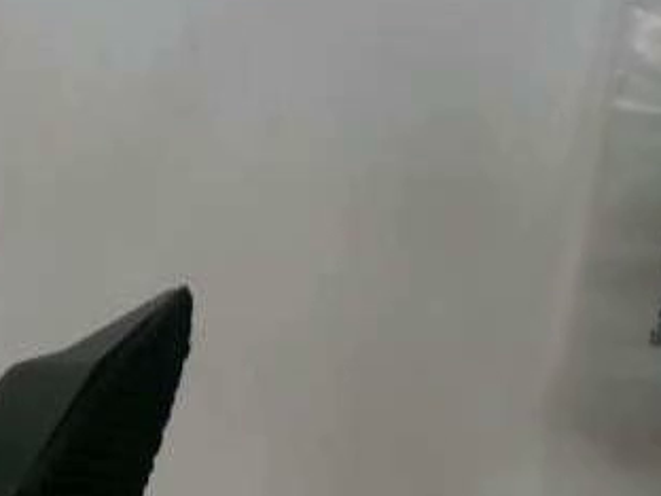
How far does the camera sit from the surface at x=524, y=380 in m?
=> 0.526 m
How far does the camera sit from the surface at x=416, y=104 in m?
=> 0.482 m
How far does the camera sit from the surface at x=458, y=28 in m?
=> 0.465 m
How far does the camera sit from the surface at x=109, y=102 in m?
=> 0.512 m
How far does the camera sit from the surface at x=598, y=391 in m?
=> 0.492 m
How far does the camera sit from the surface at x=628, y=181 in m?
=> 0.445 m
how far the surface at x=109, y=102 from the surface at x=96, y=85
Give it in m.
=> 0.012 m
